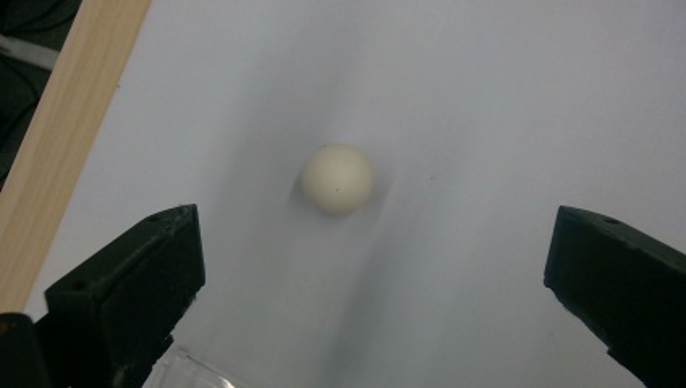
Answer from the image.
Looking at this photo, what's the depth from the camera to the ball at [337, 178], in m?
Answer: About 0.186 m.
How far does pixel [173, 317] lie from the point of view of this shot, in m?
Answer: About 0.075 m.
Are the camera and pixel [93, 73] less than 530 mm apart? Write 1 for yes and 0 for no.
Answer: 1
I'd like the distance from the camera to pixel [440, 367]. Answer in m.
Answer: About 0.198 m.
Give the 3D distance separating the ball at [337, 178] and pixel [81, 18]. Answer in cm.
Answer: About 28.8 cm.
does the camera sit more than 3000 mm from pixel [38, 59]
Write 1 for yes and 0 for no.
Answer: 0
